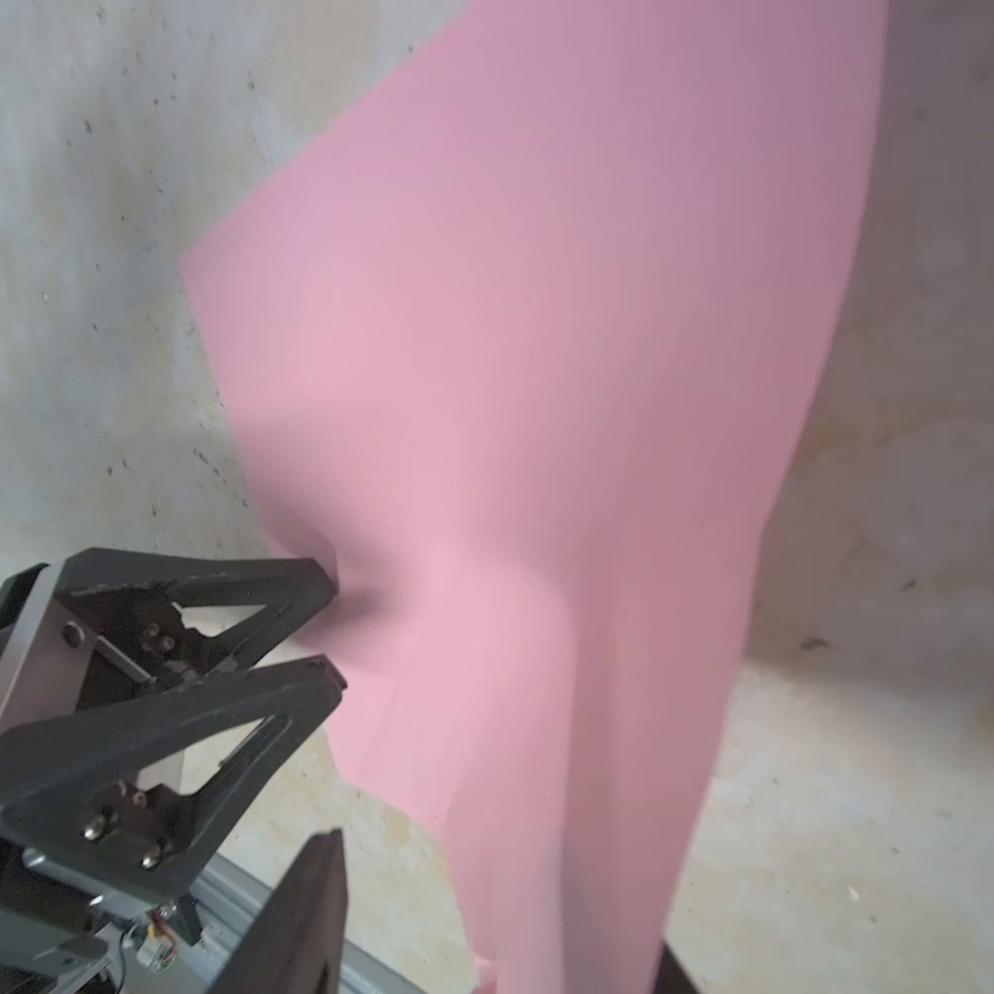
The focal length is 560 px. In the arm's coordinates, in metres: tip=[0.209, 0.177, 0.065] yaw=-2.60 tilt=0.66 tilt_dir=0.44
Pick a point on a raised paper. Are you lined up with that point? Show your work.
Raised paper: pixel (529, 345)
Where the gripper would land, going straight down: (597, 676)
Error right in the image ≈ -0.021 m
Error up in the image ≈ 0.071 m
Image right, in the arm's axes = (cos(yaw), sin(yaw)) = (cos(-2.60), sin(-2.60)) = (-0.857, -0.516)
Image up, in the arm's axes = (-sin(yaw), cos(yaw)) = (0.516, -0.857)
Move = error right · image right + error up · image up = -0.021 · (-0.857, -0.516) + 0.071 · (0.516, -0.857) = (0.055, -0.050) m
New position = tip + move = (0.209, 0.177) + (0.055, -0.050) = (0.264, 0.127) m
Length of the move = √(0.055² + (-0.050)²) = 0.074 m
Lined up (within 0.02 m)? 0.074 ≥ 0.02, so no
